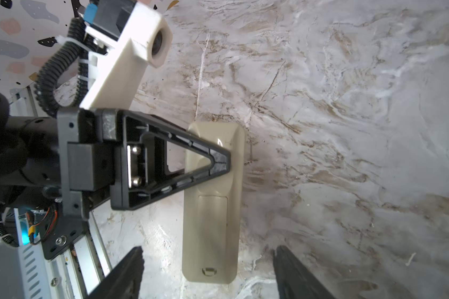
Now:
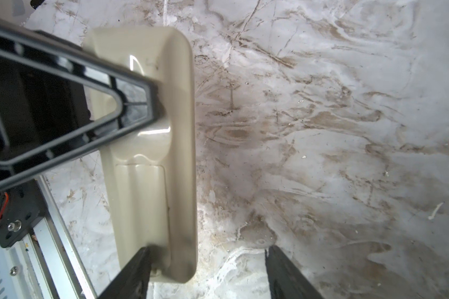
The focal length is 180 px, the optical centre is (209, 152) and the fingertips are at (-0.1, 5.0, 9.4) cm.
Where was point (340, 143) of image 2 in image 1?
[336, 197]
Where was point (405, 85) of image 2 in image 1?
[384, 157]
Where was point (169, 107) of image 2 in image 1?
[233, 164]
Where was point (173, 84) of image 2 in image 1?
[236, 151]
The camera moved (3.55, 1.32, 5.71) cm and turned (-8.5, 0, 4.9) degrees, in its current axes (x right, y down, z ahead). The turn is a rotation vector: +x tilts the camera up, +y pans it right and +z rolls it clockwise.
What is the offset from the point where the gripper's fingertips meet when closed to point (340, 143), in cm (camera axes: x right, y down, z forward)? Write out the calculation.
Match in image 1: (336, 197)
Lens distortion: small, but non-square pixels can throw off triangulation
Depth ≈ 18.2 cm
Right of the camera = (x - centre x) × depth / focal length = (340 - 209) × 18.2 / 180 = 13.2 cm
Down from the camera = (y - centre y) × depth / focal length = (143 - 152) × 18.2 / 180 = -0.9 cm
From the fingertips = (right, down, depth) - fingertips = (13.2, -0.9, 18.2) - (-0.1, 5.0, 9.4) = (13.3, -5.9, 8.8) cm
If I closed now, would that point be between the fingertips? no
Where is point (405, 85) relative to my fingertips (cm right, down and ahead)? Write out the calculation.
Match in image 1: (384, 157)
Lens distortion: small, but non-square pixels can throw off triangulation
Depth ≈ 18.0 cm
Right of the camera ≈ 19.6 cm
Down from the camera ≈ -6.3 cm
From the fingertips = (right, down, depth) - fingertips = (19.6, -6.3, 18.0) - (-0.1, 5.0, 9.4) = (19.7, -11.3, 8.6) cm
If I closed now, would that point be between the fingertips? no
